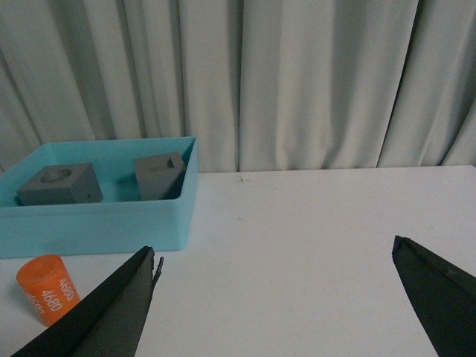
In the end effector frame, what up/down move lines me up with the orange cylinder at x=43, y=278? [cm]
18.7 cm down.

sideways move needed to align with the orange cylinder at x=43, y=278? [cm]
22.5 cm left.

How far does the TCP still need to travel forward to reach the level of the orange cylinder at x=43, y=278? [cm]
About 15.2 cm.

